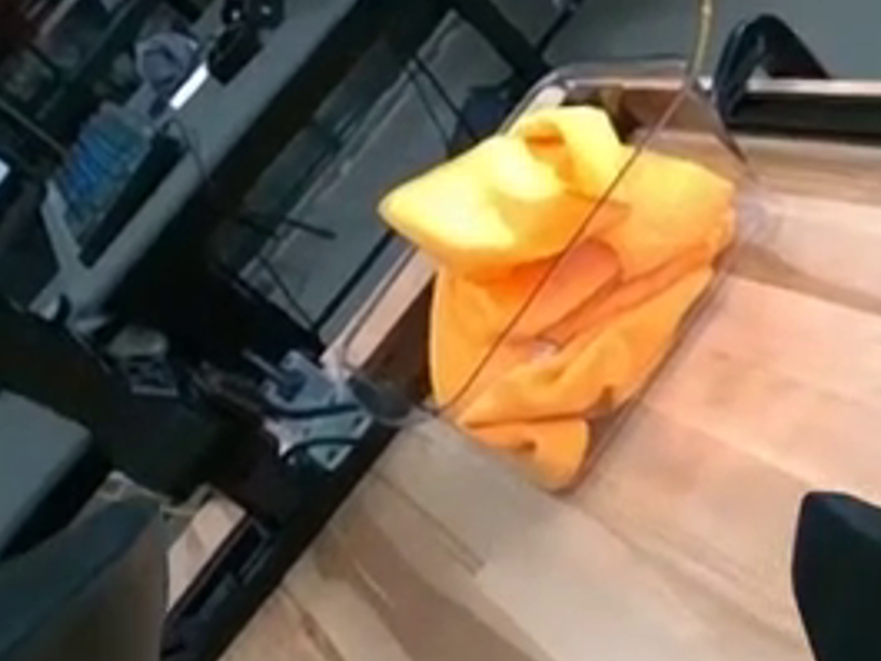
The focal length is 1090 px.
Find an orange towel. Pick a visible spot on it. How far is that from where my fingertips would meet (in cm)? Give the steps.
Where the fingertips would meet: pixel (499, 543), depth ≈ 10.9 cm
Orange towel: pixel (576, 237), depth ≈ 56.1 cm
Ahead = object depth - fingertip depth = 56.1 - 10.9 = 45.2 cm
Right of the fingertips ≈ 8.4 cm
Down from the fingertips ≈ -8.2 cm
Distance = sqrt(ahead^2 + right^2 + down^2) = sqrt(45.2^2 + 8.4^2 + (-8.2)^2) = 46.7 cm
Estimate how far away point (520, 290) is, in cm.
57.1
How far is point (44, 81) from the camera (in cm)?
342.1
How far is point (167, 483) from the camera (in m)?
0.702
